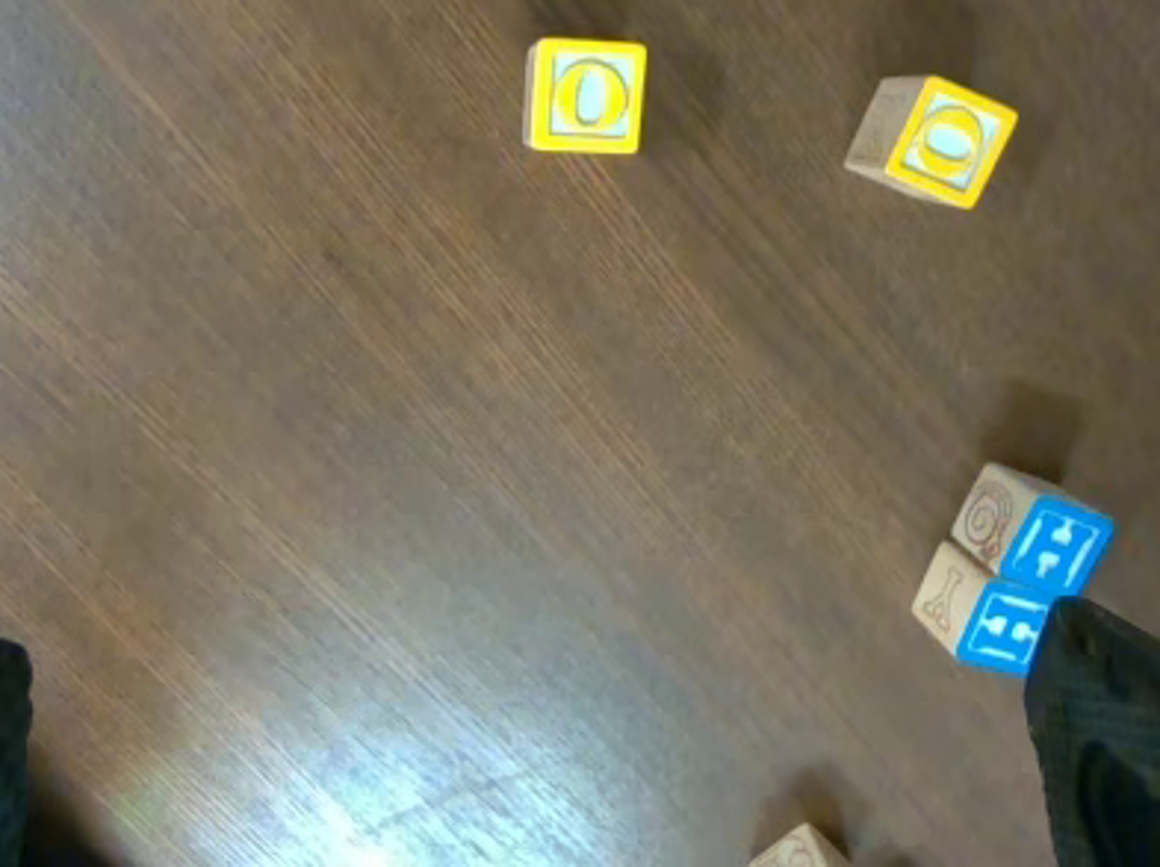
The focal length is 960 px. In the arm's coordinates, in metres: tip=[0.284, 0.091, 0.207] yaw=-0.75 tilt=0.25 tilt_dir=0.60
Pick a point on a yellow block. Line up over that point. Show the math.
Yellow block: pixel (588, 75)
Going straight down, the gripper lands at: (458, 302)
Offset right in the picture ≈ 0.036 m
Offset up in the picture ≈ 0.070 m
Picture right, in the arm's axes = (cos(yaw), sin(yaw)) = (cos(-0.75), sin(-0.75)) = (0.732, -0.682)
Picture up, in the arm's axes = (-sin(yaw), cos(yaw)) = (0.682, 0.732)
Move = offset right · picture right + offset up · picture up = 0.036 · (0.732, -0.682) + 0.070 · (0.682, 0.732) = (0.074, 0.027) m
New position = tip + move = (0.284, 0.091) + (0.074, 0.027) = (0.358, 0.118) m
Length of the move = √(0.074² + 0.027²) = 0.079 m
Lined up before the move (within 0.02 m)? 0.079 ≥ 0.02, so no
